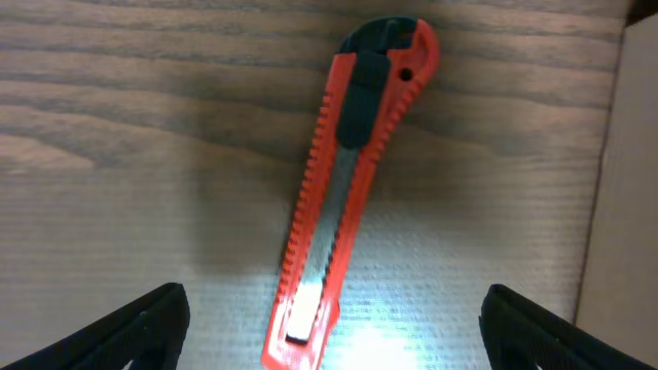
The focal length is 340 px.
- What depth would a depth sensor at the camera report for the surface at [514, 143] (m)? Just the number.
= 0.132
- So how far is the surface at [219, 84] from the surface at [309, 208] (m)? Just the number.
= 0.061
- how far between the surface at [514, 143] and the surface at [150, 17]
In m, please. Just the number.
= 0.152
